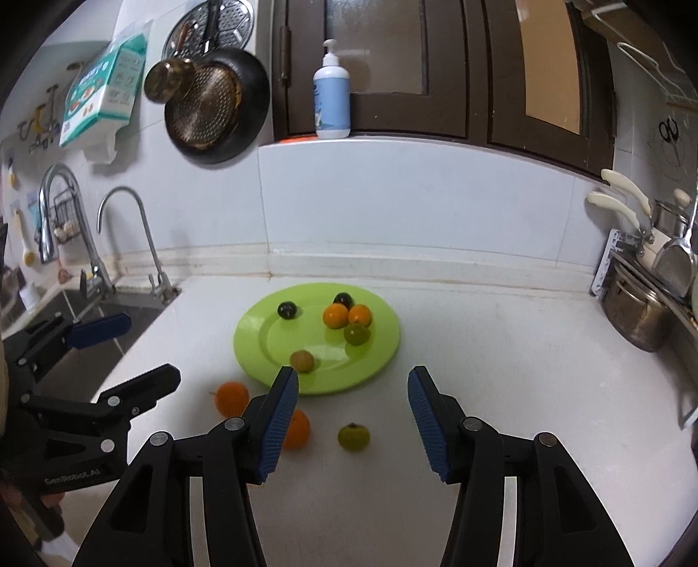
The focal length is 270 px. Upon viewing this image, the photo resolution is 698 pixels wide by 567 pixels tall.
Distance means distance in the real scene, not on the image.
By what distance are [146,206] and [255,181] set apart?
30.1 centimetres

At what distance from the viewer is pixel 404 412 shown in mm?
257

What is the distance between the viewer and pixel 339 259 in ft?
1.559

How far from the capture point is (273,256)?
484mm

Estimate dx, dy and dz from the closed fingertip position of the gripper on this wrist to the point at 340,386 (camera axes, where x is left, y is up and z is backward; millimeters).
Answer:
(14, -53, -136)

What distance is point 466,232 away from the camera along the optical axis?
43.3 centimetres

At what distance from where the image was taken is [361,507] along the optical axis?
173mm

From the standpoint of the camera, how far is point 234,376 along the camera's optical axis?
29.6 centimetres

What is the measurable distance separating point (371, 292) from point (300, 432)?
0.811 feet

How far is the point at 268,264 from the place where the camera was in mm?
493

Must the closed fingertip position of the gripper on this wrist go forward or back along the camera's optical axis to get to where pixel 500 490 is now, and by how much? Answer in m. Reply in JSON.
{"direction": "back", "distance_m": 0.083}

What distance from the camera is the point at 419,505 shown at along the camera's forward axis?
0.172 m

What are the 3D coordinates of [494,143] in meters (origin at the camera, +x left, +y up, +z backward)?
(-0.265, 0.293, -0.390)

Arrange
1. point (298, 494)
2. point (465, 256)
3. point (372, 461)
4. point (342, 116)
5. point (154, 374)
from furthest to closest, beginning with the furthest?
point (465, 256) > point (342, 116) > point (372, 461) > point (298, 494) > point (154, 374)

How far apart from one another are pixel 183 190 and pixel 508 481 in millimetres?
672

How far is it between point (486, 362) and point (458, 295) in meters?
0.157

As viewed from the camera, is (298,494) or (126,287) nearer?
(298,494)

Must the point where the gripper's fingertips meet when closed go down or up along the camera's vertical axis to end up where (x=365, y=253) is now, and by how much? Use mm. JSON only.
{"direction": "up", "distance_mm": 120}

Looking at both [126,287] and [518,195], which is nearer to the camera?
[518,195]

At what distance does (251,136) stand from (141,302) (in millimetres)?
418

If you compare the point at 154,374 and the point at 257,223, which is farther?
the point at 257,223

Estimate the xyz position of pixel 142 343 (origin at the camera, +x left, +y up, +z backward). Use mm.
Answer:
(341, -70, -333)

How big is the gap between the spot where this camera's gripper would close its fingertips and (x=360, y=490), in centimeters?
13.9

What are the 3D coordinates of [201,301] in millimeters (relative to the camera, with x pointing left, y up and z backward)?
(275, -2, -434)

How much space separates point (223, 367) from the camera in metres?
0.305

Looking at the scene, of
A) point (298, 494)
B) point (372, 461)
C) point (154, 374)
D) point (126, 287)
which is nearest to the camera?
point (154, 374)

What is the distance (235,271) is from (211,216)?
125mm
